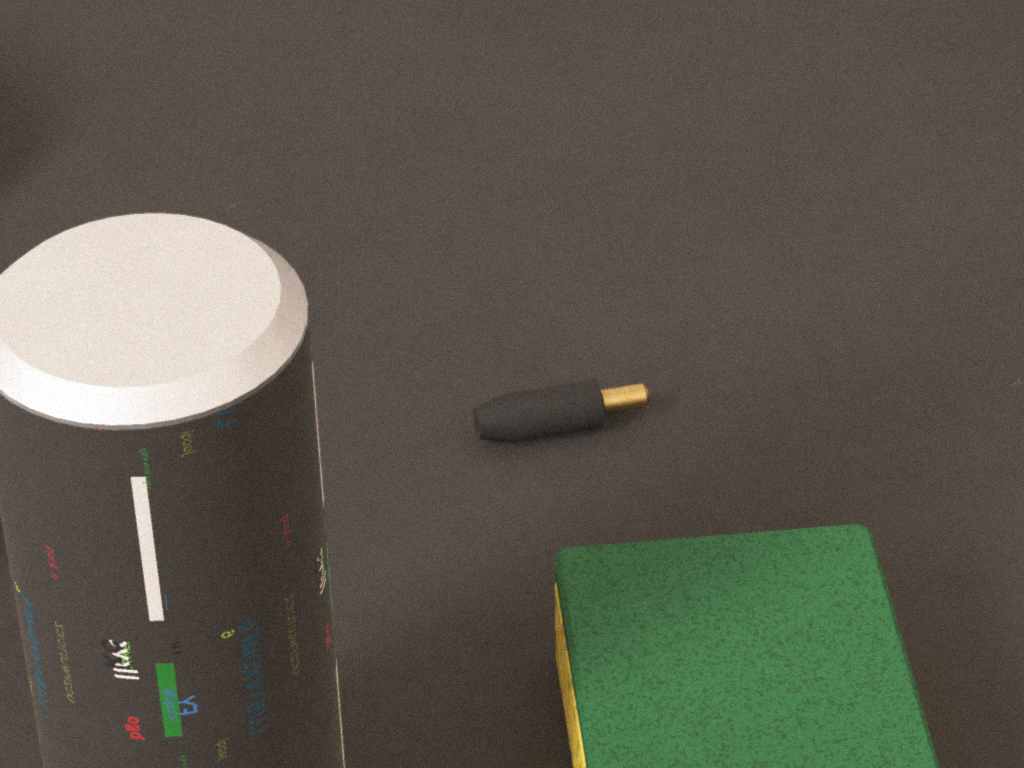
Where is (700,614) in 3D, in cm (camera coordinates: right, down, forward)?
(3.5, 4.3, 56.2)

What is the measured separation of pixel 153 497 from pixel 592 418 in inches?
7.78

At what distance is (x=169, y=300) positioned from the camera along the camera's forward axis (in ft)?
1.53

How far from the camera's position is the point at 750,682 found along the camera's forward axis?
0.55 m

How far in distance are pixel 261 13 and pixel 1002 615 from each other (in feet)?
0.94

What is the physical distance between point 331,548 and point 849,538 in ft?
0.37

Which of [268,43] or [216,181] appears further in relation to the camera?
[268,43]

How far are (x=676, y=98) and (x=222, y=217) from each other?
12.1 cm

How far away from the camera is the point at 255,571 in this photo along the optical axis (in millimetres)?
478

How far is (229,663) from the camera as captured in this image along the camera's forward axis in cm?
48.6

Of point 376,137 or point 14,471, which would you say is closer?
point 14,471

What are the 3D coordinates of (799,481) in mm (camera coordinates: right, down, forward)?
(61, 21, 635)

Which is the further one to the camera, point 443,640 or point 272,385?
point 443,640

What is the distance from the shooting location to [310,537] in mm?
488

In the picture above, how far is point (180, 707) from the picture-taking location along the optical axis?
48.9cm

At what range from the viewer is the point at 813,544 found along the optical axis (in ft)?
1.89

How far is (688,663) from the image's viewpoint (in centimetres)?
55.1
